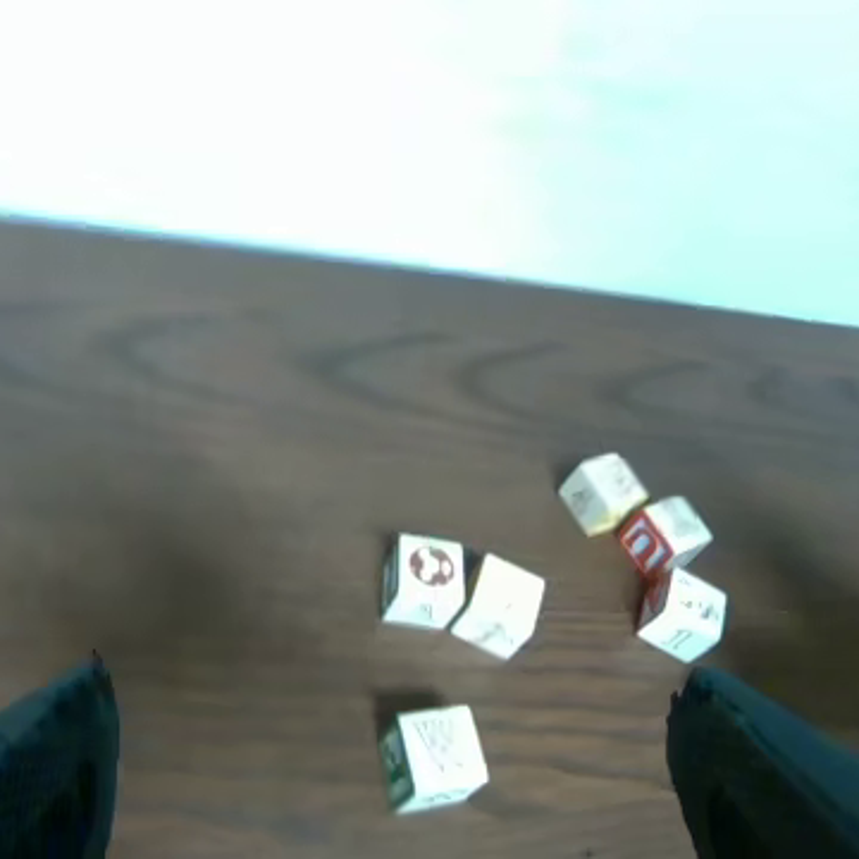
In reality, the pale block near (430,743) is 37 millimetres wide.
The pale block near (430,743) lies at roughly 293 millimetres from the camera.
